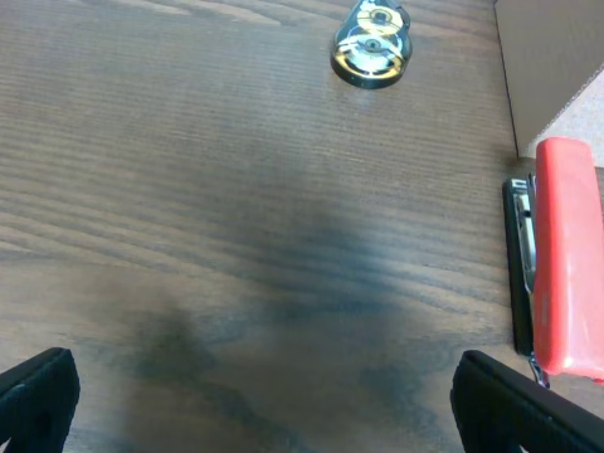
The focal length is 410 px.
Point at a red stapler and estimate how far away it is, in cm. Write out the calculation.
Position in the image: (554, 213)
Edge pixels: (549, 139), (566, 372)
Apparent size = sqrt((566 - 549)^2 + (372 - 139)^2) = 234 px
Physical size: about 9.8 cm
Depth = focal length * physical size / apparent size = 410 * 9.8 / 234 = 17.2 cm
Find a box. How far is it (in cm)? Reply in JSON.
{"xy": [581, 44], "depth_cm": 18.2}
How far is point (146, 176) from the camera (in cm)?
21.2
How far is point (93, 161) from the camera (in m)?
0.21
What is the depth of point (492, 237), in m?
0.20
